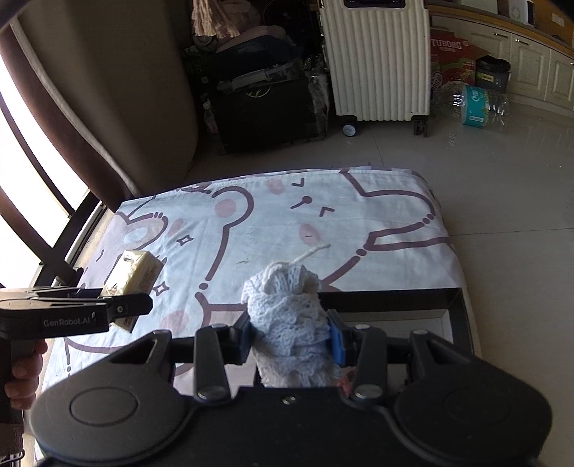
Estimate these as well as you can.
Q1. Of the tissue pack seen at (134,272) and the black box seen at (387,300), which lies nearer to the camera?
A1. That would be the tissue pack.

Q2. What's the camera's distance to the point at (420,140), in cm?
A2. It's about 81.1 centimeters away.

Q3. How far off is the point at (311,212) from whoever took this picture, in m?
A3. It's roughly 0.427 meters from the lens.

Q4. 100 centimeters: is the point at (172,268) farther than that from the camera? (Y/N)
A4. N.

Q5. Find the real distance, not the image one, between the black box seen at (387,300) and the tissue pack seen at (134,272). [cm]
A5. I get 23.9 centimeters.

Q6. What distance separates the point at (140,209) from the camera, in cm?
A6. Approximately 54.6 centimeters.

